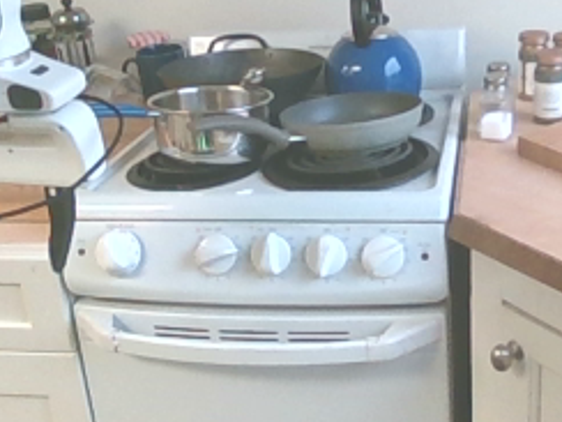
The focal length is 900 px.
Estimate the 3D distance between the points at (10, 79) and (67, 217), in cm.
15.5
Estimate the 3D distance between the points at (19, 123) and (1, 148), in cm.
4.4
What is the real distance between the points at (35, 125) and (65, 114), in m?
0.031
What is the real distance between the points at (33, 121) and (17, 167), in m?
0.062
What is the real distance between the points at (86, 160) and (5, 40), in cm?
12.6
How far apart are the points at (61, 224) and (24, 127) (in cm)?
10.4
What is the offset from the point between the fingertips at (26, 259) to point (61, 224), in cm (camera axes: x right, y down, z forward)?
4.8, -3.7, -4.4
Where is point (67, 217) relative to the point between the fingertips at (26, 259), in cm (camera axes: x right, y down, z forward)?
5.2, -4.4, -3.3
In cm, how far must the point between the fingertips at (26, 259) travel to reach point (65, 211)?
8.4
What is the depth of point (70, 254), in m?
0.905
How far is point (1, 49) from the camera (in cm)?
79.2
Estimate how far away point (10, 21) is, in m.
0.797
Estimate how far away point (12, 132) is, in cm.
83.3
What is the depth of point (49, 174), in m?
0.839
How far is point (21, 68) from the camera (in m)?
0.812
